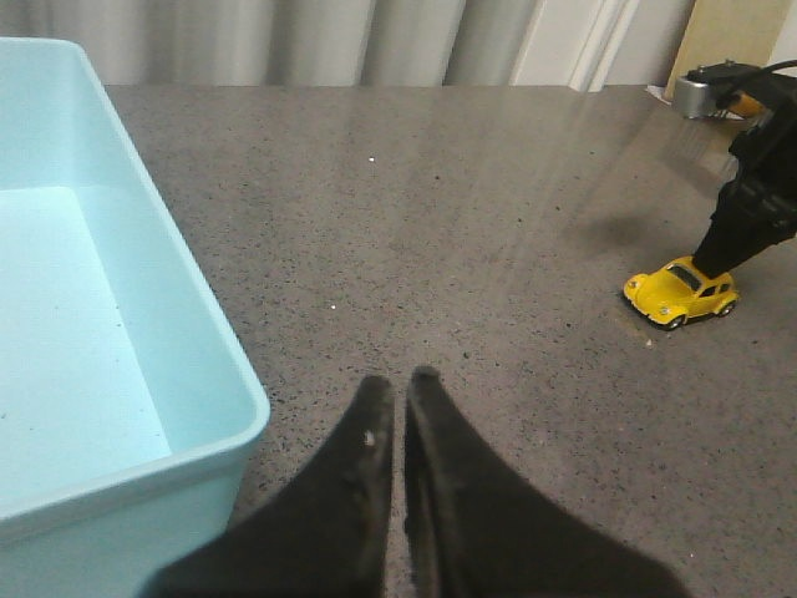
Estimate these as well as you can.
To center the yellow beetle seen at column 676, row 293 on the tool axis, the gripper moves 8.3 inches to the right and 4.0 inches down.
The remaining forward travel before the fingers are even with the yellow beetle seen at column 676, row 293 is 12.7 inches.
